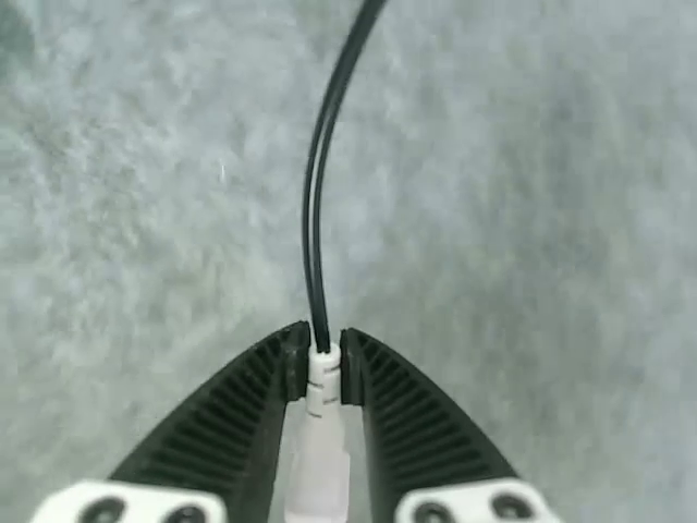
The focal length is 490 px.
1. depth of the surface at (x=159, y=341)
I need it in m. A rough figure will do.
0.17 m
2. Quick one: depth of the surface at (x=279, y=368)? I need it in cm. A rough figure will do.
11 cm
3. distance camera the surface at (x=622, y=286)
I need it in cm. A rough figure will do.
20 cm
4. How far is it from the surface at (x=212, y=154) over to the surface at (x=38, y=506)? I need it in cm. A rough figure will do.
14 cm
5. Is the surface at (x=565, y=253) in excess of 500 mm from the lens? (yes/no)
No
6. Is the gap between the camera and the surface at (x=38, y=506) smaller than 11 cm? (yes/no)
No
